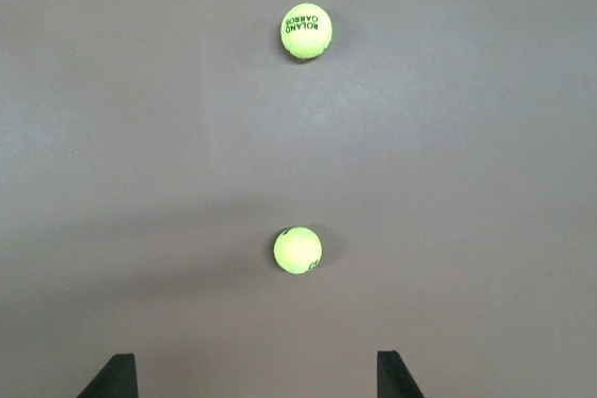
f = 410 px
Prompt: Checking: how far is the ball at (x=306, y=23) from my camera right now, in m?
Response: Maybe 0.526 m.

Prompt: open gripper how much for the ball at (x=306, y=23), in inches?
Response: Probably around 2.6 in.

